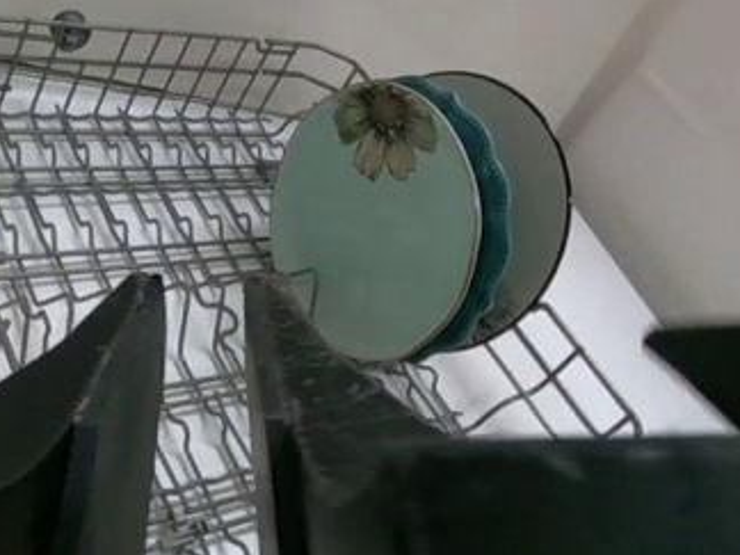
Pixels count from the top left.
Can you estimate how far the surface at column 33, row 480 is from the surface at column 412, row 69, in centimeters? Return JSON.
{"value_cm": 90.4}

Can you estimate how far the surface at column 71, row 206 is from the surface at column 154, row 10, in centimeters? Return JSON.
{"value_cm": 21.2}

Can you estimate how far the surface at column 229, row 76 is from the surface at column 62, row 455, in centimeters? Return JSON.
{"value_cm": 74.4}

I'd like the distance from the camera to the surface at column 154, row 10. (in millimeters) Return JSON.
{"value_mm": 742}

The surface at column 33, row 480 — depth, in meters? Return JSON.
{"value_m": 0.064}

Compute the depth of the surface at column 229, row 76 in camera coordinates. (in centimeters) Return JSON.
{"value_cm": 78.5}

